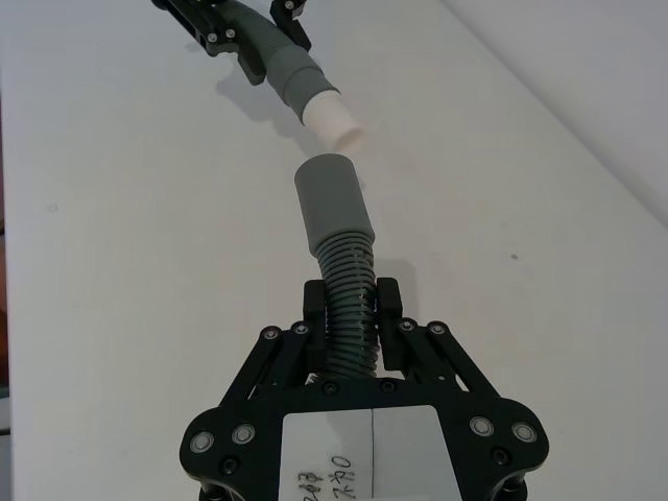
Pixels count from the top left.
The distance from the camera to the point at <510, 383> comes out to 8 in.
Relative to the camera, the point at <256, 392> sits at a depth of 5 in.
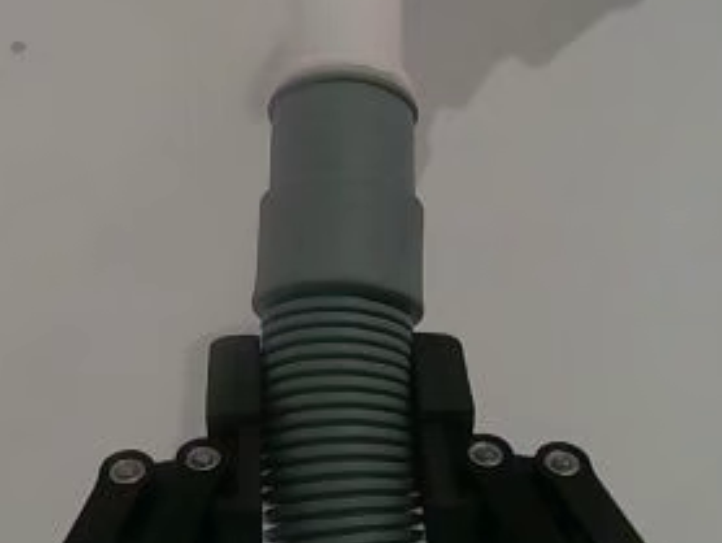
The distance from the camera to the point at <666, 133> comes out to 9 in.
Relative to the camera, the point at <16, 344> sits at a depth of 9 in.
